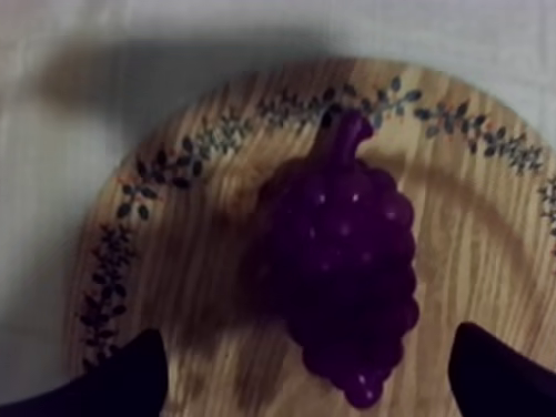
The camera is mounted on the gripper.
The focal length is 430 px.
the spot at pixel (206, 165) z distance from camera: 21.0 cm
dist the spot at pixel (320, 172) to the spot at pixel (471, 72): 10.8 cm
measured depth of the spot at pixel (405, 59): 21.4 cm
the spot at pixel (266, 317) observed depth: 22.1 cm
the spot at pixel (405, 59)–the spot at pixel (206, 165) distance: 11.9 cm
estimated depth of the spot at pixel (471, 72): 21.5 cm
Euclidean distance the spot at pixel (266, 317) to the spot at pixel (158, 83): 13.6 cm
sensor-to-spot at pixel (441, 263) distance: 21.8 cm
